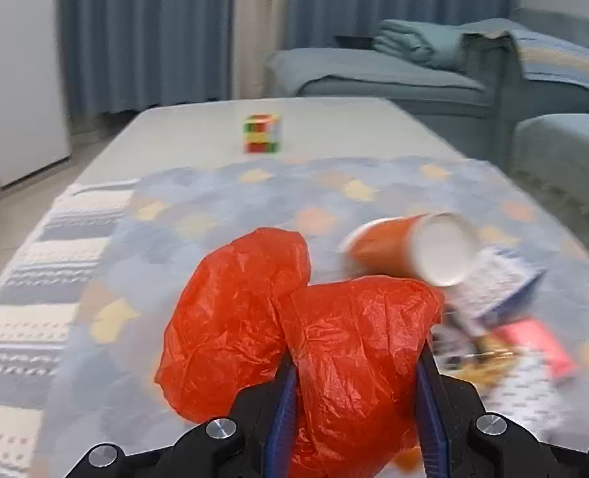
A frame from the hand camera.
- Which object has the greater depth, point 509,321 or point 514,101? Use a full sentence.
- Of point 509,321 and point 514,101, the one sitting further away is point 514,101.
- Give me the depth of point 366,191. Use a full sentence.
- From the lens, point 366,191 is about 50.4 cm away.
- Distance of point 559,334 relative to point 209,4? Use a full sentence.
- From point 209,4 to point 559,334 it is 214.0 cm.
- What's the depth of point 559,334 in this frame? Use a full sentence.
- By my estimate, point 559,334 is 27.7 cm from the camera.
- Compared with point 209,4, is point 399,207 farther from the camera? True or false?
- False
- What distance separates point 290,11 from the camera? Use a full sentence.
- The camera sees point 290,11 at a depth of 191.6 cm.
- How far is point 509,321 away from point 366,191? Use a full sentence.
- The Euclidean distance from point 509,321 to point 366,191 measures 27.7 cm.
